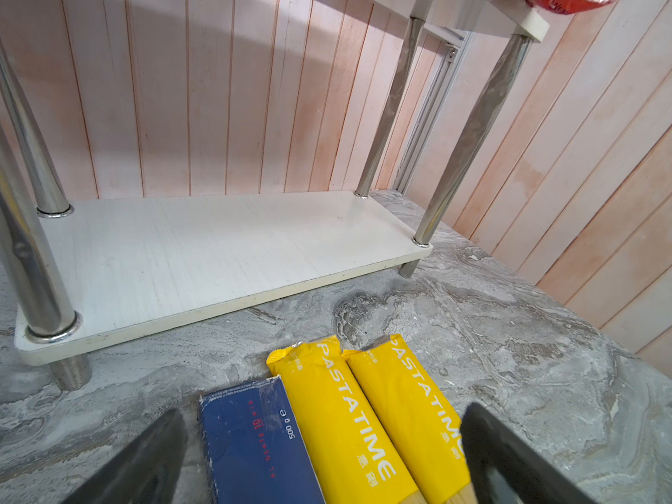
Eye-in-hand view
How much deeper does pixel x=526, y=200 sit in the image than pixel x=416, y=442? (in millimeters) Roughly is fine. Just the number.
431
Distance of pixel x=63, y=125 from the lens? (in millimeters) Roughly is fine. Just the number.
383
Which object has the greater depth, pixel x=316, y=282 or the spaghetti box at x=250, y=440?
pixel x=316, y=282
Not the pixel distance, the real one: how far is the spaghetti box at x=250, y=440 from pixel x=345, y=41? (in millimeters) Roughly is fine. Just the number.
652
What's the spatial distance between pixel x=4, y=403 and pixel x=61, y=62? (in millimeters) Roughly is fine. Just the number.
382
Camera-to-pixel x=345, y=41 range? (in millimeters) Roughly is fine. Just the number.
580
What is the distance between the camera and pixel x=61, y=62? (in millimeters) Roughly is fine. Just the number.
353
